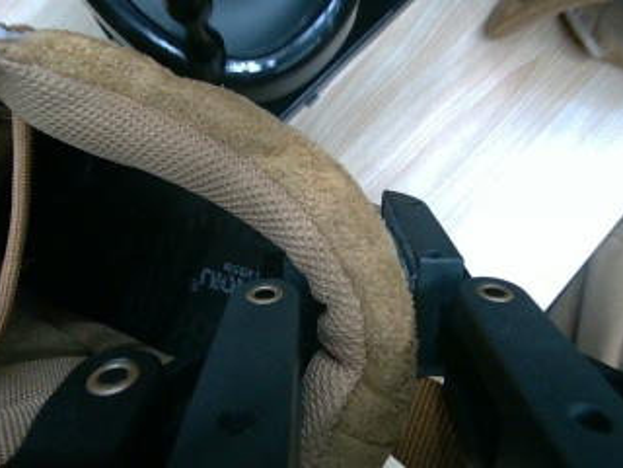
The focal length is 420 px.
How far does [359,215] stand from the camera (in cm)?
8.1

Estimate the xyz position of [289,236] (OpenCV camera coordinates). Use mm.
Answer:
(-4, 1, 80)

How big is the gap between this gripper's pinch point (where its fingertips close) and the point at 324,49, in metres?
0.117

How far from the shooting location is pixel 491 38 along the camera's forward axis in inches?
11.99

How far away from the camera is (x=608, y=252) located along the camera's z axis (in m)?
0.310

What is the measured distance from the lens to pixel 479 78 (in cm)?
30.1

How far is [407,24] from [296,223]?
280 mm

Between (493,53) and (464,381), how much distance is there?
0.298 meters

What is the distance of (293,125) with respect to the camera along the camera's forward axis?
0.292 meters

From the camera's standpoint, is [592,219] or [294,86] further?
[592,219]

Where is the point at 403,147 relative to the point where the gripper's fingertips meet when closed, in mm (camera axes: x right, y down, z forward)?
(51, -63, 182)

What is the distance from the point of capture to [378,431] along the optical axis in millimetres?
81

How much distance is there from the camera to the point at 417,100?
29.8 centimetres

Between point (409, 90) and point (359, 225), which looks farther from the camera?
point (409, 90)

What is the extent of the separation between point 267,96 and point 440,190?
14.7 centimetres

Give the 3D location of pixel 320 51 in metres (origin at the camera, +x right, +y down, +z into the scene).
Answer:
(0.004, -0.082, 0.190)

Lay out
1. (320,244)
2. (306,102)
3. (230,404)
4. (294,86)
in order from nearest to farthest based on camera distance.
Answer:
(230,404)
(320,244)
(294,86)
(306,102)

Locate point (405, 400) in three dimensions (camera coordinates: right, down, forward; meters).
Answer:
(0.019, 0.033, 0.082)

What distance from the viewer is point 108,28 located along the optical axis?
0.183 meters

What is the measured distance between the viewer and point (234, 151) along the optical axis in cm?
7.7

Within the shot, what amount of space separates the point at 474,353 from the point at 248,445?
39 millimetres

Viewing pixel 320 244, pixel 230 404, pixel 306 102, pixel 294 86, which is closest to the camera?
pixel 230 404

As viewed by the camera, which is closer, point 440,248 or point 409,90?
point 440,248

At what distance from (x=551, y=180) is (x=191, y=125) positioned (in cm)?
29.2

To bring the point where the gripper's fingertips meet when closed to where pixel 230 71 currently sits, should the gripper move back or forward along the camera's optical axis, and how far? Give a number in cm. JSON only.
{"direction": "forward", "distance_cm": 7.3}

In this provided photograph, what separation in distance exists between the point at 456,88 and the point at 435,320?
0.259 m

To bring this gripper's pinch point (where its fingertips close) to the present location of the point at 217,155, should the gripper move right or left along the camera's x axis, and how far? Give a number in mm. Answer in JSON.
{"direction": "left", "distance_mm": 31}
